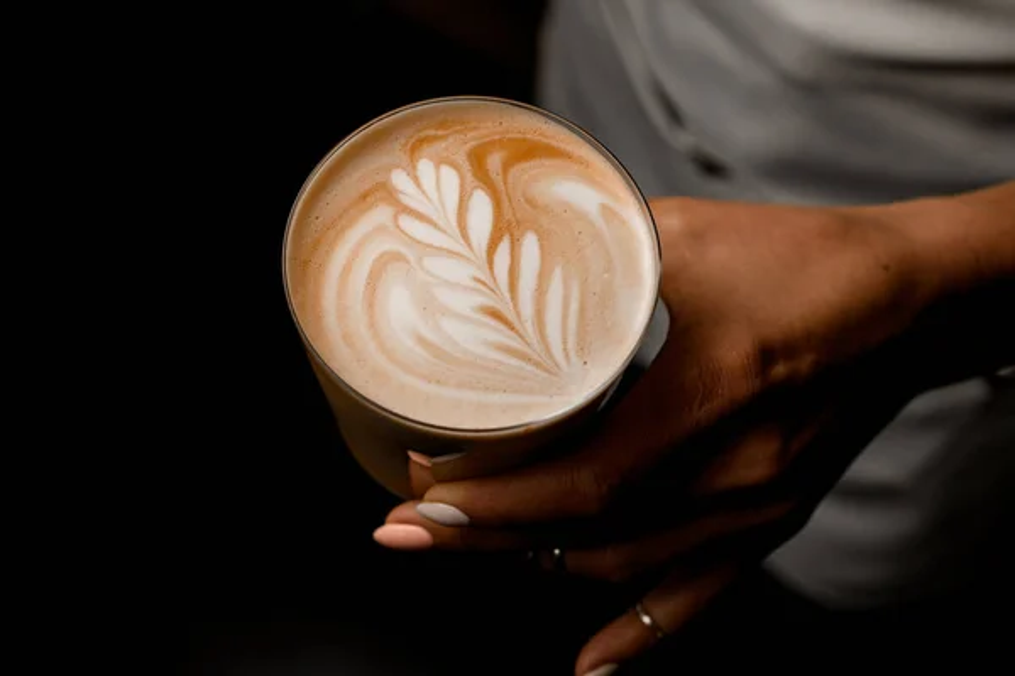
Give an estimate of the distance between the glass cup at pixel x=466, y=445 and the cup rim at pixel x=477, y=430. Report lengths in millimetres. Tell me briefly.
Just about 13 mm.

how wide would u say the cup rim is
Report lengths in millimetres. Tell me briefly.
82 mm wide.

Could you tell me the width of the glass cup in millimetres? Tell me briefly.
I'd put it at 81 mm.

What distance is the cup rim from the camera at in millimetres? Tell me briefly.
334 mm from the camera.

